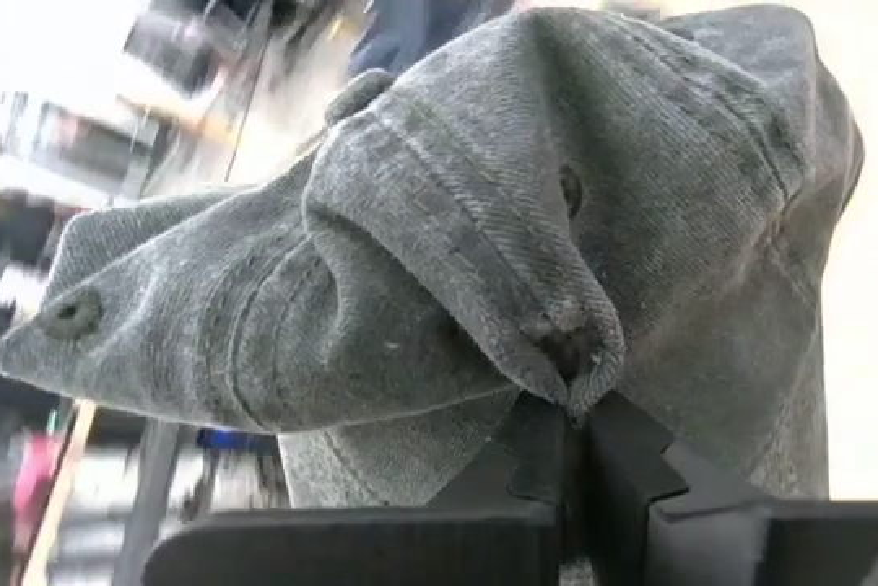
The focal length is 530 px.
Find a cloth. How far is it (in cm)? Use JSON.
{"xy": [545, 227], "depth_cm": 8.5}
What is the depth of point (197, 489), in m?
2.587
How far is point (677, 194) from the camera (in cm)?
9.8
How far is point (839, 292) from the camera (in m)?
0.271
